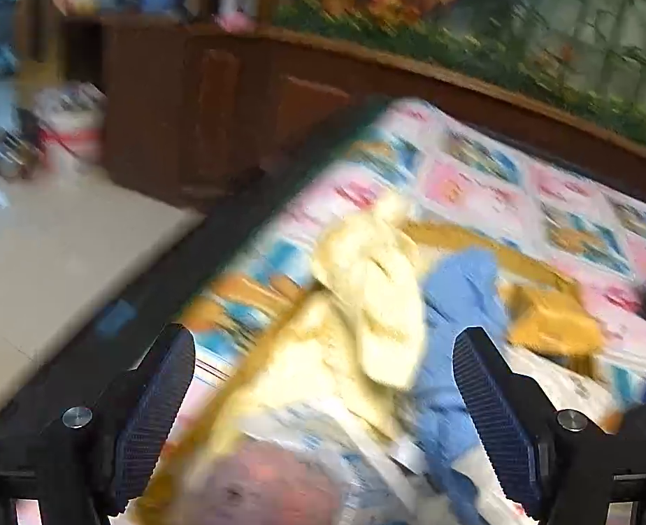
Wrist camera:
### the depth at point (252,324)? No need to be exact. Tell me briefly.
About 10 inches from the camera.

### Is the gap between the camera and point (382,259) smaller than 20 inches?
yes

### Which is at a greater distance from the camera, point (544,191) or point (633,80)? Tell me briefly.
Point (633,80) is farther.

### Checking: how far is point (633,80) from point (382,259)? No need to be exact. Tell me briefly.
Just about 58 inches.

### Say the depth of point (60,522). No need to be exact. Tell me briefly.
Roughly 2 inches from the viewpoint.

